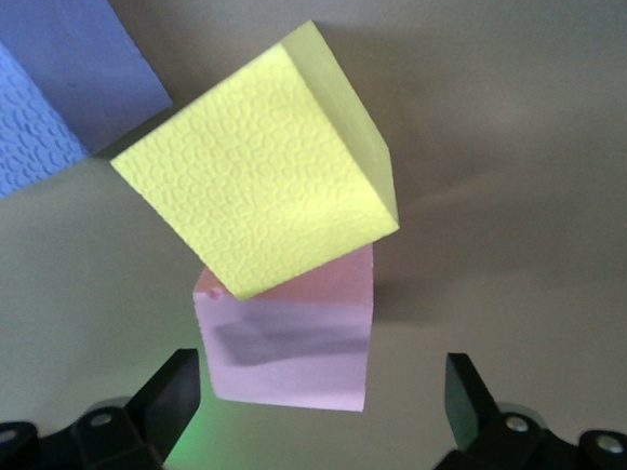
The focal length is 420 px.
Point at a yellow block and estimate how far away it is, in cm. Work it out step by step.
Position in the image: (267, 173)
Edges: (210, 90), (329, 260)
Span in the image = √((329 − 210)² + (260 − 90)²) = 208 px
Actual span ≈ 5.7 cm
Distance from the camera = focal length × actual span ÷ span in the image = 420 × 5.7 ÷ 208 = 11.5 cm
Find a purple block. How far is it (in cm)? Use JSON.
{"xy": [61, 27], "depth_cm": 12.4}
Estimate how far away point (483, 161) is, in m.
0.177
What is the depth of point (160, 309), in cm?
23.1
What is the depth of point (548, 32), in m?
0.150
